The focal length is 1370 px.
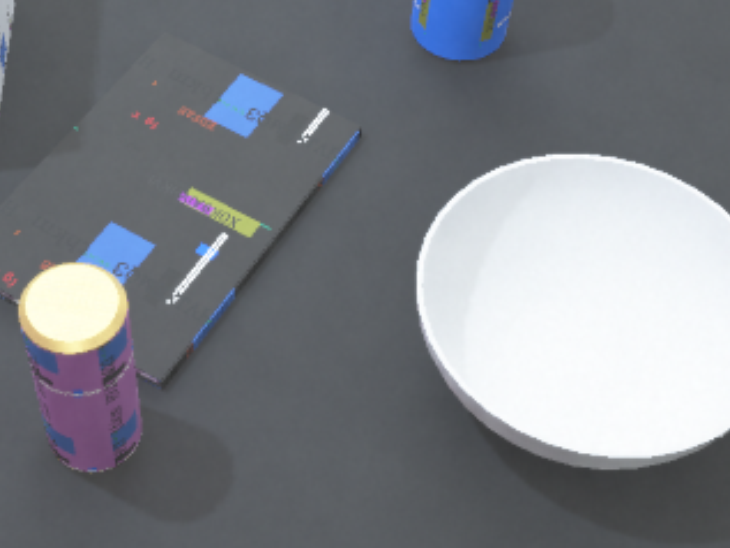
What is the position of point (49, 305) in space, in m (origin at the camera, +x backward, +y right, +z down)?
(-0.653, -0.152, 0.015)

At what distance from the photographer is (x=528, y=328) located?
0.824 m

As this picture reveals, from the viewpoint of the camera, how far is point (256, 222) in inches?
33.27

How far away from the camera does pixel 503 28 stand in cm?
93.9

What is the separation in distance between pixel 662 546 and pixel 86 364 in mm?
327

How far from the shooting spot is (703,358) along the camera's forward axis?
804 mm

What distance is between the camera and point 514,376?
80.4 centimetres

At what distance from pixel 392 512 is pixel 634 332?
188mm

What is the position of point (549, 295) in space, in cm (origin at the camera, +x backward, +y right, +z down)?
(-83.7, 11.0, 1.3)

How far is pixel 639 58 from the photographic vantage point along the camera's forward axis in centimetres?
96.3

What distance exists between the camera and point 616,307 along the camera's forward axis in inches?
32.90

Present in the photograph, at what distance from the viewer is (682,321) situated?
821mm

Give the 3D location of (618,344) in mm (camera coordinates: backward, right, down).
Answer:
(-822, 148, 41)

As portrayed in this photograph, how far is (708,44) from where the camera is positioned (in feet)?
3.200
